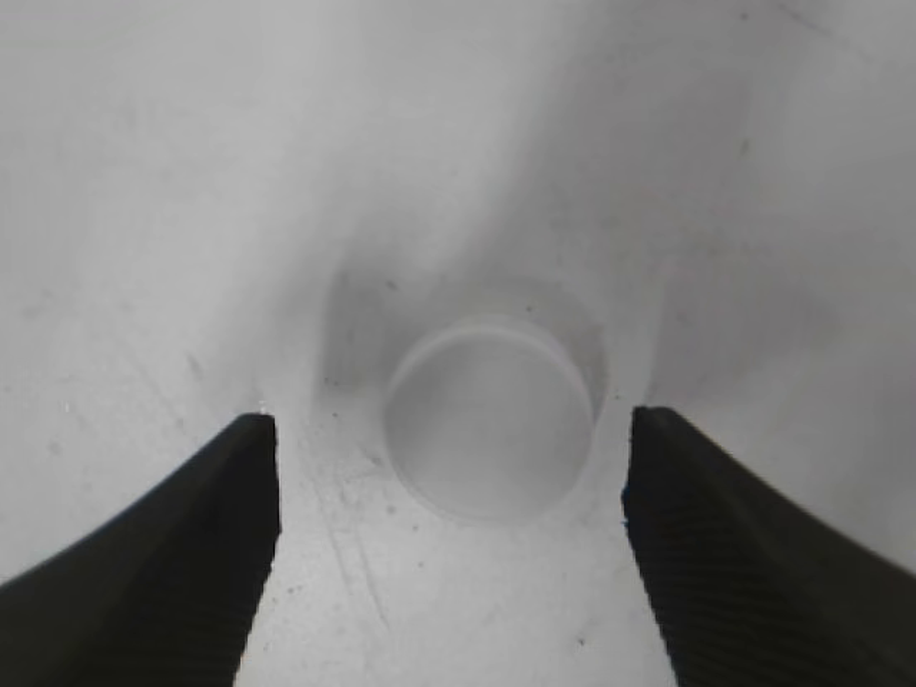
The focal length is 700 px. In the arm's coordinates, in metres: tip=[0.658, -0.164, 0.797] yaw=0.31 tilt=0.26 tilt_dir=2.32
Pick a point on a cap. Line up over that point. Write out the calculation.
Cap: at (491, 421)
Where the gripper would land: (462, 431)
Gap right in the image ≈ 0.005 m
Gap up in the image ≈ 0.003 m
Image right, in the arm's axes = (cos(yaw), sin(yaw)) = (cos(0.31), sin(0.31)) = (0.952, 0.305)
Image up, in the arm's axes = (-sin(yaw), cos(yaw)) = (-0.305, 0.952)
Move = gap right × image right + gap up × image up = 0.005 × (0.952, 0.305) + 0.003 × (-0.305, 0.952) = (0.004, 0.004) m
New position = tip + move = (0.658, -0.164) + (0.004, 0.004) = (0.662, -0.160) m
Length of the move = √(0.004² + 0.004²) = 0.006 m
Lined up before the move (within 0.02 m)? 0.006 < 0.02, so yes
